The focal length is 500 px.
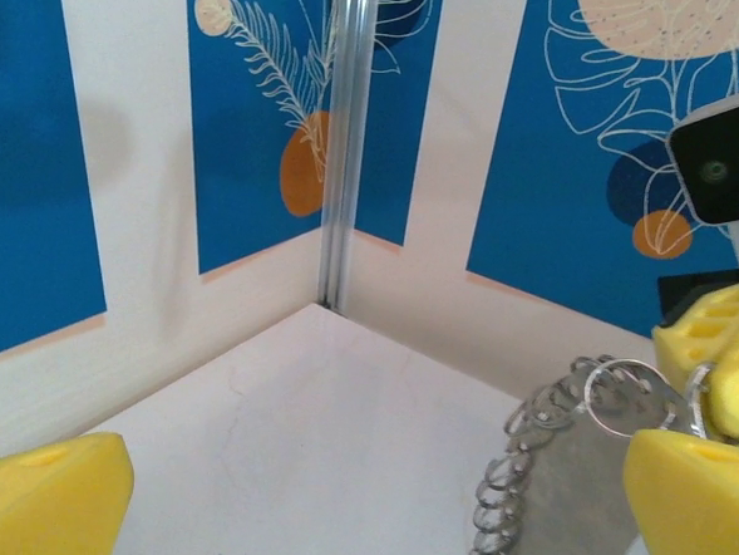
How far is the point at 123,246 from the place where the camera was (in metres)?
0.534

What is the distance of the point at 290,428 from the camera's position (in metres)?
0.594

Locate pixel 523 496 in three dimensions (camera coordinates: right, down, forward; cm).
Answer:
(5.0, 7.1, 15.9)

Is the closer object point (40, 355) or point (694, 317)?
point (694, 317)

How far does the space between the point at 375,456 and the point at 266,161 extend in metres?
0.406

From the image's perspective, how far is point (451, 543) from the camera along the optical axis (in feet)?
1.586

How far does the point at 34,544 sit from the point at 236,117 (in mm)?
592

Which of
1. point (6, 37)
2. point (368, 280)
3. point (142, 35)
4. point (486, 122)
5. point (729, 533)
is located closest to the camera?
point (729, 533)

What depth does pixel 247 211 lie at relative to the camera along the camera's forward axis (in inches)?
26.50

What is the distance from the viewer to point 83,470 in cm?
8.1

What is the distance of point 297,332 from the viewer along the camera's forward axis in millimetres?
774

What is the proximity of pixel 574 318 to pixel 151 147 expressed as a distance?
57.2 cm

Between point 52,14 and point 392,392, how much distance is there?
54.7cm

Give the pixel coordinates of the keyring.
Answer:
(590,409)

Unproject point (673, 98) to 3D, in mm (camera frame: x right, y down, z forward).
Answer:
(335, -197, 536)

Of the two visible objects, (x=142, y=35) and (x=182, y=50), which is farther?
(x=182, y=50)

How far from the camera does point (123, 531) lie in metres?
0.455

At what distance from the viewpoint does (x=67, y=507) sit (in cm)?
7.7
